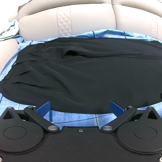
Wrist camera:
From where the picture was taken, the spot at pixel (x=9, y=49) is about 39.8cm away.
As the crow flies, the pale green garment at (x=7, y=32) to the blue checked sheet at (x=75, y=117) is 67.8cm.
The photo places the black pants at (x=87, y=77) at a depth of 26.7cm.
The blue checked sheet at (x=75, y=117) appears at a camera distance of 20.3cm.
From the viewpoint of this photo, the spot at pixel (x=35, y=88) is 24.9cm away.
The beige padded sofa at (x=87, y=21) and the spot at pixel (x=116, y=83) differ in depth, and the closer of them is the spot at pixel (x=116, y=83).
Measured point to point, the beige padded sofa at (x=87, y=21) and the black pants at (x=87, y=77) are 39.8cm apart.
